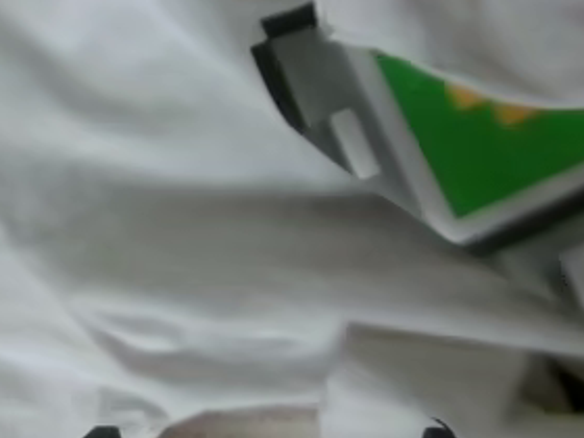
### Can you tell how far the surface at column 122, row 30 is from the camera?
approx. 19.8 cm

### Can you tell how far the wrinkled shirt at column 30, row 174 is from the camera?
approx. 21.9 cm

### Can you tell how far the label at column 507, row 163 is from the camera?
approx. 17.4 cm

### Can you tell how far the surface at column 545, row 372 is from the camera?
approx. 18.4 cm

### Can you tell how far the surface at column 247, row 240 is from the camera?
approx. 19.9 cm

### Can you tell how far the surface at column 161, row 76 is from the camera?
approx. 20.2 cm

